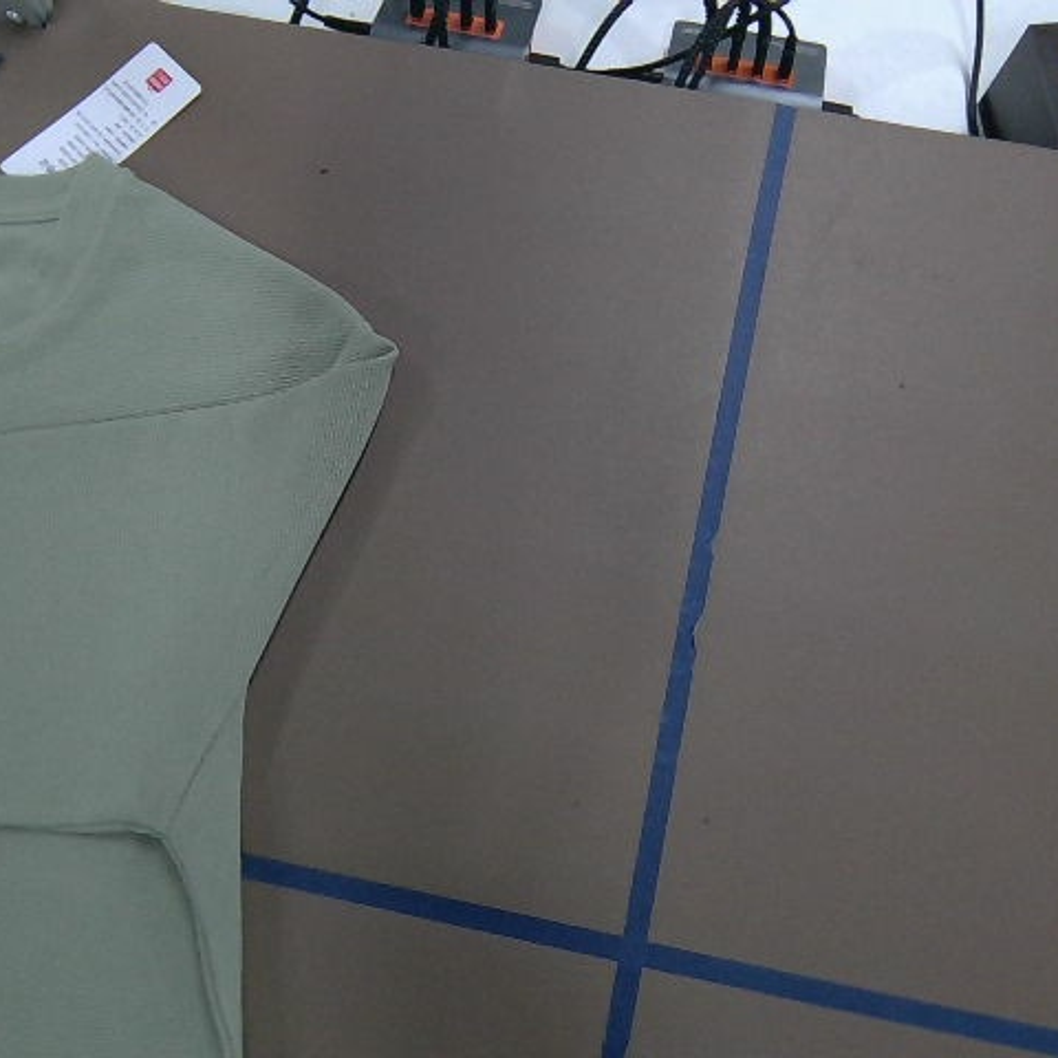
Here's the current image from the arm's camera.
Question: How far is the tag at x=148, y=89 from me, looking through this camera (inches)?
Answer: 20.1 in

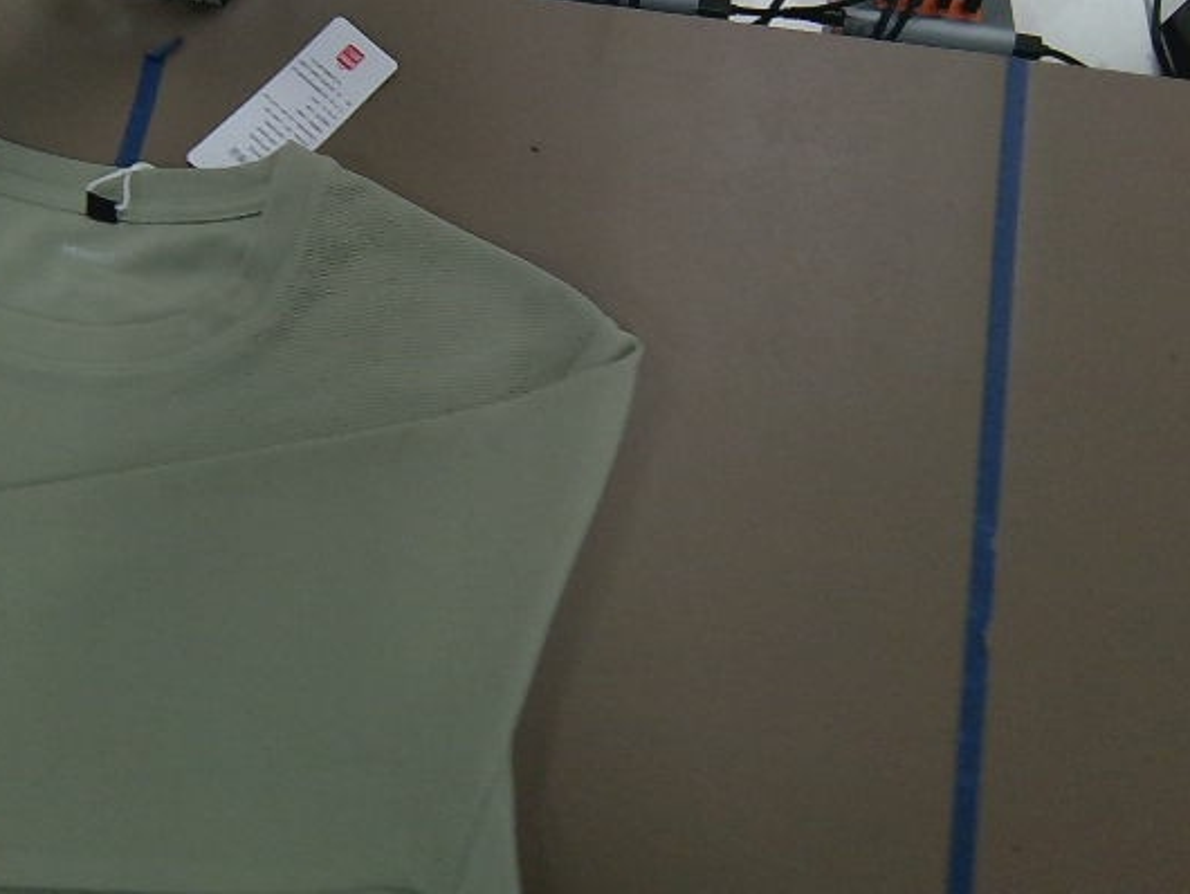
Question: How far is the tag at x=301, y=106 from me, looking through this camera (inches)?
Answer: 19.1 in

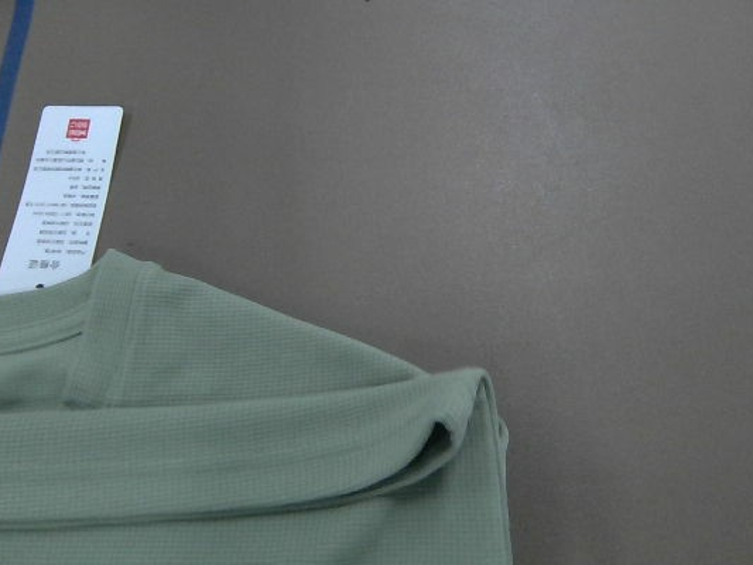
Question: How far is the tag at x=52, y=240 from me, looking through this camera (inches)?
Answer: 11.8 in

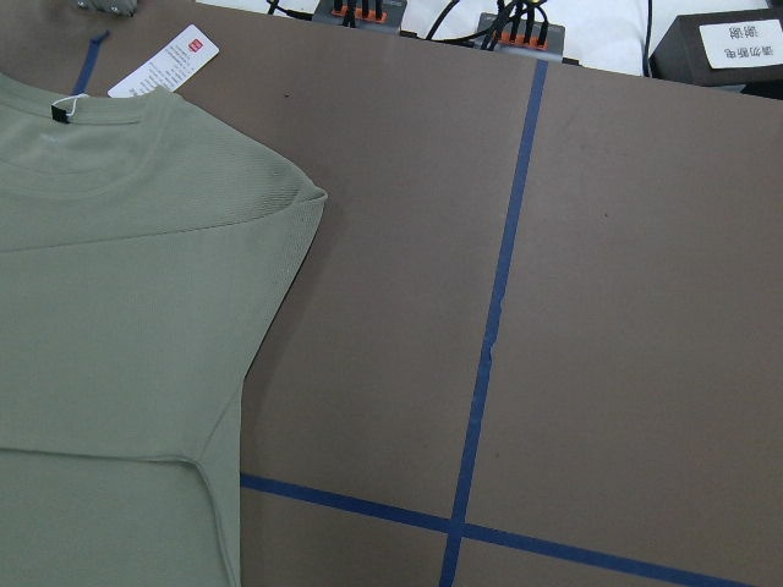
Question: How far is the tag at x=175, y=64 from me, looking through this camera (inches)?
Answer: 20.1 in

